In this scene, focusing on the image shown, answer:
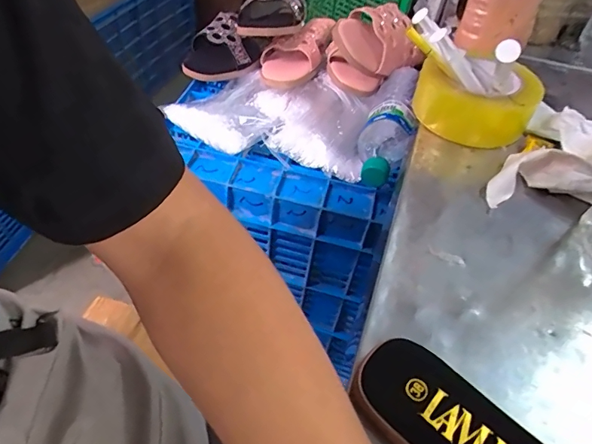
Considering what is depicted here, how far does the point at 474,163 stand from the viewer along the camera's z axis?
0.433 metres

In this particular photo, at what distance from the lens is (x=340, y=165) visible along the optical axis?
1.812 ft

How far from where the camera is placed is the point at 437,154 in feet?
1.437

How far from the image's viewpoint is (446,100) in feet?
1.533

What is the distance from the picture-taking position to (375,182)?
0.520 metres

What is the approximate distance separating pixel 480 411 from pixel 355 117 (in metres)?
0.443

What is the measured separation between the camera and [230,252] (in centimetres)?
22.5

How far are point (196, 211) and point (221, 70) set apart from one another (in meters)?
0.505

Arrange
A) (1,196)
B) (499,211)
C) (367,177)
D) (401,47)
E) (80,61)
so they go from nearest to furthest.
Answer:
1. (80,61)
2. (1,196)
3. (499,211)
4. (367,177)
5. (401,47)

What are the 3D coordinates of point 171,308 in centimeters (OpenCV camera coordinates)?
(-6.2, 4.3, 21.5)

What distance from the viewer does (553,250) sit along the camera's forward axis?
35.9 centimetres

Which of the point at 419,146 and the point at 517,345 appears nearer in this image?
the point at 517,345

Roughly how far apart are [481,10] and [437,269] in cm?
33.8

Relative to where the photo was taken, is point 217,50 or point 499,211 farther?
point 217,50

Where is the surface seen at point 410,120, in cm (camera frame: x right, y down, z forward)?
(14.6, -13.0, 55.6)

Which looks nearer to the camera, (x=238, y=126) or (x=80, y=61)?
(x=80, y=61)

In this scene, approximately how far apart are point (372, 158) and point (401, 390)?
0.312m

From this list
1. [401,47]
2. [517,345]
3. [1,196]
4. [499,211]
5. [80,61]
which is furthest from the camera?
[401,47]

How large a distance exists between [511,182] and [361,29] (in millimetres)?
346

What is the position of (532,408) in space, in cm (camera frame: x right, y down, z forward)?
(14.8, 11.7, 27.2)

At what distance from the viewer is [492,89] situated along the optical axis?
42.9 cm

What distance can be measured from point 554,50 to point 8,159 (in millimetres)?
676

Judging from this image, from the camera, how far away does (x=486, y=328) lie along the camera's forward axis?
309 millimetres
